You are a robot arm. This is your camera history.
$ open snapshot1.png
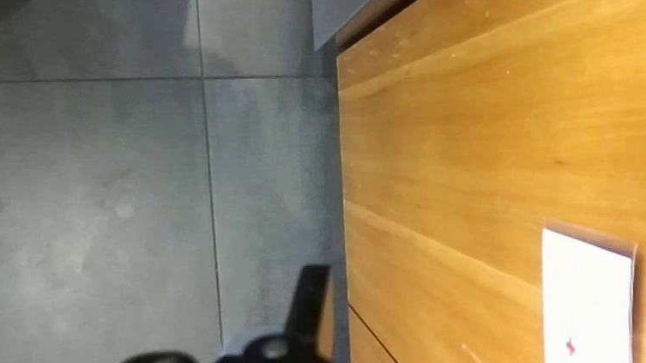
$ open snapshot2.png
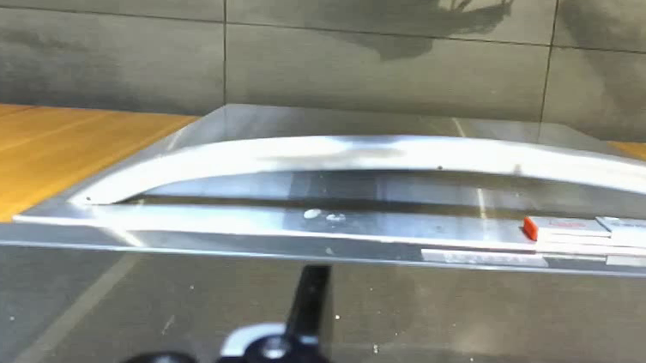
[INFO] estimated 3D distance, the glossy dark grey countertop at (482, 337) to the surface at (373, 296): 0.072 meters
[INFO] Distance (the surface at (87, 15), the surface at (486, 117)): 0.744 meters
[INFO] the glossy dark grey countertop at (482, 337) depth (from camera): 0.370 meters
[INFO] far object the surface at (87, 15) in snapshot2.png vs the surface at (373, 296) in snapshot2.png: The surface at (87, 15) in snapshot2.png
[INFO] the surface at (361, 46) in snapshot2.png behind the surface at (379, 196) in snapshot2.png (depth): 0.654 meters
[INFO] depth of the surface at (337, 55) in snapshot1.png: 0.747 meters
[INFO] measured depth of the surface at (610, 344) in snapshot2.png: 0.367 meters
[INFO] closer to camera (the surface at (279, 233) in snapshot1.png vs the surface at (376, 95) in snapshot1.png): The surface at (376, 95) in snapshot1.png
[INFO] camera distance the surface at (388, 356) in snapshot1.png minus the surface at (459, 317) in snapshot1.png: 0.175 meters
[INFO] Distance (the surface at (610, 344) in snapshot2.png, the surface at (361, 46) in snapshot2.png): 0.878 meters
